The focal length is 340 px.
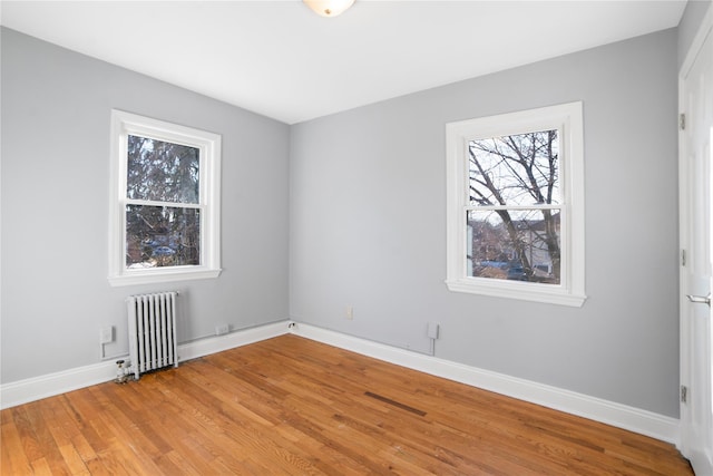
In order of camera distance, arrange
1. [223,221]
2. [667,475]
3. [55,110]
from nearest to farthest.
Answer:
[667,475] → [55,110] → [223,221]

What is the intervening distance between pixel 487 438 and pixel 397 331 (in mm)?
1338

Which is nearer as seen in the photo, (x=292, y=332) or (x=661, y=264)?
(x=661, y=264)

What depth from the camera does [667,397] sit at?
6.97 ft

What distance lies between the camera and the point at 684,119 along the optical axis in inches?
78.1

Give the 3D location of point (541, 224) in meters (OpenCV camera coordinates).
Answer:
(1.45, -0.10, 2.65)

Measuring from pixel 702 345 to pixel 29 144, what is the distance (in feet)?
14.1

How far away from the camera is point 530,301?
2615 mm

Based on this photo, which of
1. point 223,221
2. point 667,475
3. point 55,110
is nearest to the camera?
point 667,475

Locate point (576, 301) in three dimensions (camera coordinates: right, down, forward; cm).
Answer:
(157, 45, 242)

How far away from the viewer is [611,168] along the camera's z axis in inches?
91.0

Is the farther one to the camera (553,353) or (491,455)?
(553,353)

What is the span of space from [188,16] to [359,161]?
1.94 metres

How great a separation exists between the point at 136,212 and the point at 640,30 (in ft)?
13.3

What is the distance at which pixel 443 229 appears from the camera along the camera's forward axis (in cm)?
304

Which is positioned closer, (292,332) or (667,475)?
(667,475)

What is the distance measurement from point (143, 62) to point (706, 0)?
11.7 feet

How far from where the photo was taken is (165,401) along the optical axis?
249cm

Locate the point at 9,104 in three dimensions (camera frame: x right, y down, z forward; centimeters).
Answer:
(-240, -92, 235)

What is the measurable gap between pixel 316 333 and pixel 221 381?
1.32 m

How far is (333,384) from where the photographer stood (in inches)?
112

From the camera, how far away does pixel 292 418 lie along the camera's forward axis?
2.29 metres

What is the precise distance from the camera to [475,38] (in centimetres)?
233
